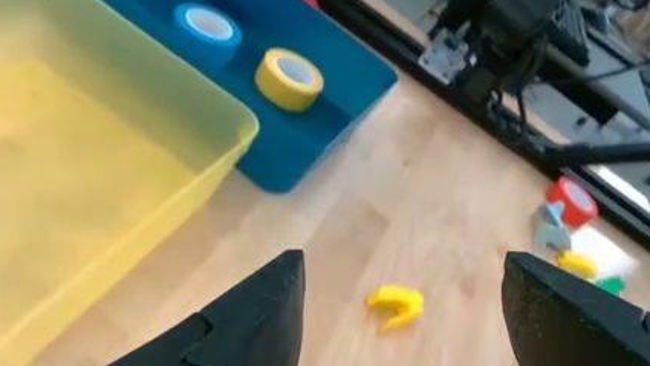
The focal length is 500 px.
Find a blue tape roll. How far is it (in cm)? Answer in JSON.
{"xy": [208, 29], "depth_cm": 43.8}
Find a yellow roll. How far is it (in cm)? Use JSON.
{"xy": [286, 75], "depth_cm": 45.6}
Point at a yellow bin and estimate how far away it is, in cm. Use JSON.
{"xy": [52, 141], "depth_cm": 31.4}
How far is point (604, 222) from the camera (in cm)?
65.4
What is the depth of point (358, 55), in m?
0.486
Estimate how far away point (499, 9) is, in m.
0.593
